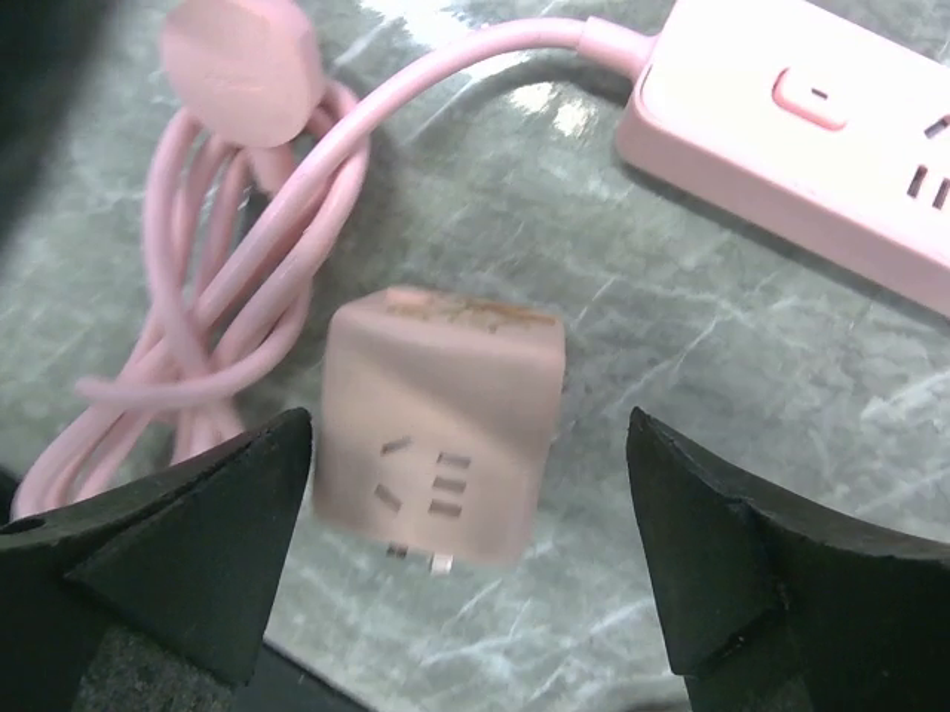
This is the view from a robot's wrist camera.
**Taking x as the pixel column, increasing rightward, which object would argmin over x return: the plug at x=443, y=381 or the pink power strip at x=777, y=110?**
the plug

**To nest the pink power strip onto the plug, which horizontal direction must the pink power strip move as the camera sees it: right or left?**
left

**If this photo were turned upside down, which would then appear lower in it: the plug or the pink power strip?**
the pink power strip

